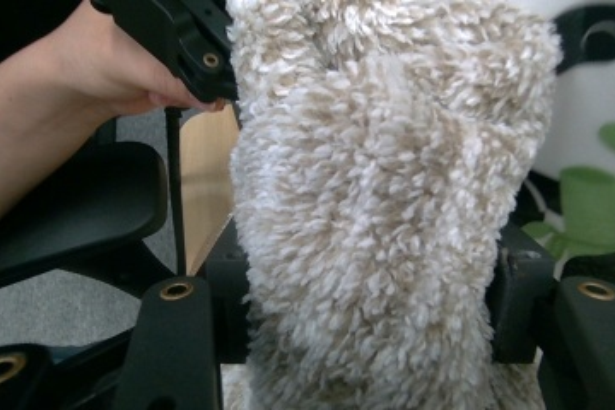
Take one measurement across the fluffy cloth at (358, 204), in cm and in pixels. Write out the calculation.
True size ≈ 5.3 cm
Endpoints: (236, 204), (513, 204)
Apparent size = 513 − 236 = 277 px
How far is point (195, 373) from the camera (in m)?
0.05
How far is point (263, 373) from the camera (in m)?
0.07
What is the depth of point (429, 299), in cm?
6.7
